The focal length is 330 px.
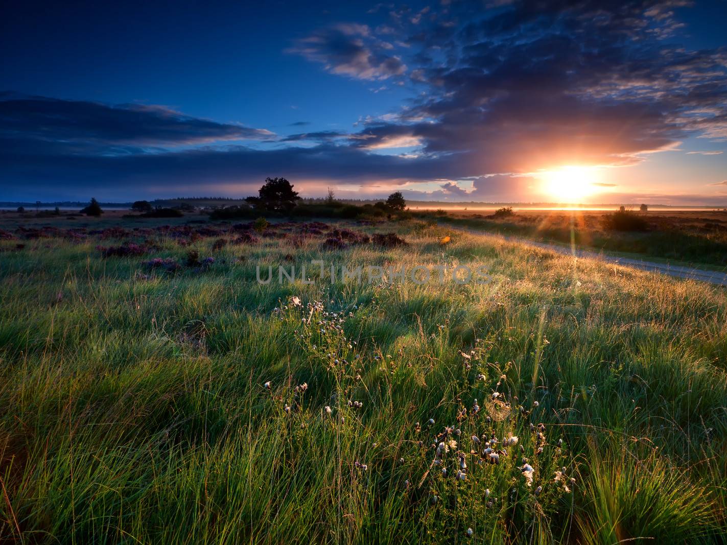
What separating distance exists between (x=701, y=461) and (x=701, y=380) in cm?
172

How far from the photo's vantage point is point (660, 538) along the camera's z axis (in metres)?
1.75

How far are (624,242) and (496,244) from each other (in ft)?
37.0

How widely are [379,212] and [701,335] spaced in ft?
156

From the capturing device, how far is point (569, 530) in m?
1.87

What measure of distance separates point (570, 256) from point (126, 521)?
53.9 ft

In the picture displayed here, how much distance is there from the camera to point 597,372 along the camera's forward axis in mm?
3591

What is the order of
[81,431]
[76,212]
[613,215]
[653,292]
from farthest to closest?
1. [76,212]
2. [613,215]
3. [653,292]
4. [81,431]

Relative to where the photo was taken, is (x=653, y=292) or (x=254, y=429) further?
(x=653, y=292)

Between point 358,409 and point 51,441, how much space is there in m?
2.03

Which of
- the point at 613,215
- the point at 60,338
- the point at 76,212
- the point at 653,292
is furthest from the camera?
the point at 76,212

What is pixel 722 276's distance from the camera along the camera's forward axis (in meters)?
12.0

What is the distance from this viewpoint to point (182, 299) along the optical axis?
561 centimetres

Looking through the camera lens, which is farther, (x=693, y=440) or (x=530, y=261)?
(x=530, y=261)

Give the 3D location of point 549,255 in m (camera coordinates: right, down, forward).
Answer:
(7.85, -0.72, 13.69)

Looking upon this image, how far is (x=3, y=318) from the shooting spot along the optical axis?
421 cm

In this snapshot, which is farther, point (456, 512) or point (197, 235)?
point (197, 235)

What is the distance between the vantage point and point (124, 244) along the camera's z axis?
12626 millimetres

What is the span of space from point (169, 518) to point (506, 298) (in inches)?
227

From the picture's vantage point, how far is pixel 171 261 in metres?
9.50

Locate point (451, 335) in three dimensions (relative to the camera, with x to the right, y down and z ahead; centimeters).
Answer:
(126, 90, 468)

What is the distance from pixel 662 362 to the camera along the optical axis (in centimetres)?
350

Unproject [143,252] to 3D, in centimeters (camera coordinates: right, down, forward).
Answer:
(-738, -66, 1133)
